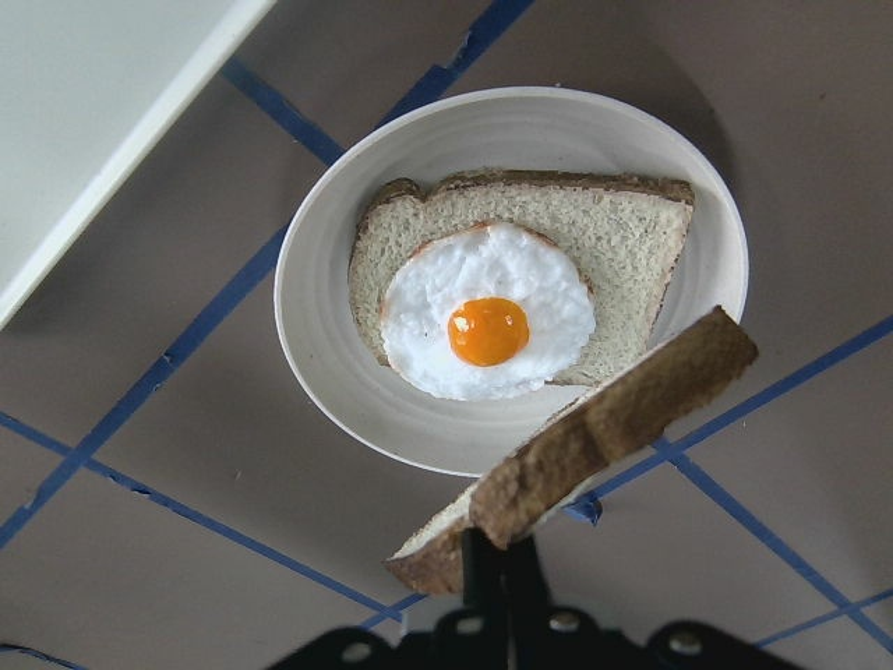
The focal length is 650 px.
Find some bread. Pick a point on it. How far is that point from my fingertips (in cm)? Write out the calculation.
Where the fingertips would meet: at (498, 573), depth ≈ 16.0 cm
Bread: at (684, 373), depth ≈ 14.4 cm
Ahead = object depth − fingertip depth = 14.4 − 16.0 = -1.6 cm
Right of the fingertips ≈ 4.0 cm
Down from the fingertips ≈ -5.1 cm
Total distance = √(ahead² + right² + down²) = √((-1.6)² + 4.0² + (-5.1)²) = 6.7 cm
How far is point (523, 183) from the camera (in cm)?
24.7
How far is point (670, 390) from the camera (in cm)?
14.3
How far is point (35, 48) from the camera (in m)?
0.229
